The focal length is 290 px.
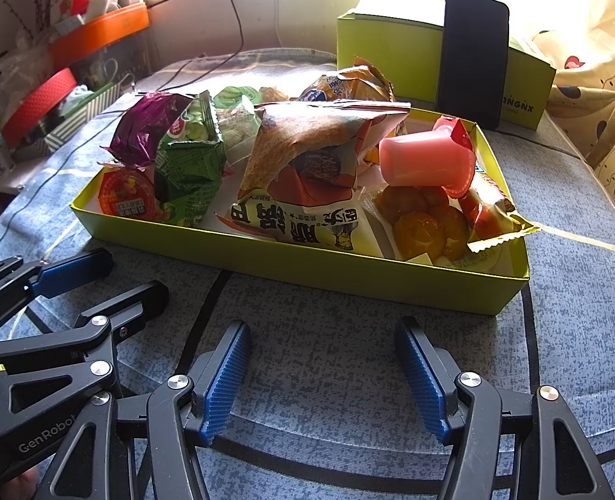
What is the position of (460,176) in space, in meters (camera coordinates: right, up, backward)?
(0.076, 0.037, -0.124)

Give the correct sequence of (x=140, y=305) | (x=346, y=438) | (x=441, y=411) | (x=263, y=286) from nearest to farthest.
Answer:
(x=441, y=411) < (x=346, y=438) < (x=140, y=305) < (x=263, y=286)

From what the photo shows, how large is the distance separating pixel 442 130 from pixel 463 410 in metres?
0.130

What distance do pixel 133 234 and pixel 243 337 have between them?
9.6 centimetres

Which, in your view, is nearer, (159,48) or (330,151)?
(330,151)

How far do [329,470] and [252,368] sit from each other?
54 millimetres

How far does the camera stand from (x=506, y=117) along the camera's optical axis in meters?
0.262

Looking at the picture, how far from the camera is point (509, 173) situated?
0.191 m

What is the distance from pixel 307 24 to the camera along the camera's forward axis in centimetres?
44.9

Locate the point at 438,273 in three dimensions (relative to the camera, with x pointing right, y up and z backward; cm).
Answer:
(5.1, -0.9, -10.4)

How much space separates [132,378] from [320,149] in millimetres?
139

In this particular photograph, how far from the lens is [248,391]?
109 millimetres

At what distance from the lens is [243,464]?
89 millimetres

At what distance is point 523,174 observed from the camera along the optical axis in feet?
0.622

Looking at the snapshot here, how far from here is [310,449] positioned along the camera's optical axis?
92mm

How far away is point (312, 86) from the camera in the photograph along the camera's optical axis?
0.545ft

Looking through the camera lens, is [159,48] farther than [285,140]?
Yes

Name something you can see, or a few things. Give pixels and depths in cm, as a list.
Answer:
- pink jelly cup [423, 161]: 12.7 cm
- dark phone [475, 59]: 21.1 cm
- large orange-and-white bag [303, 185]: 11.0 cm
- taller green box [391, 50]: 25.3 cm
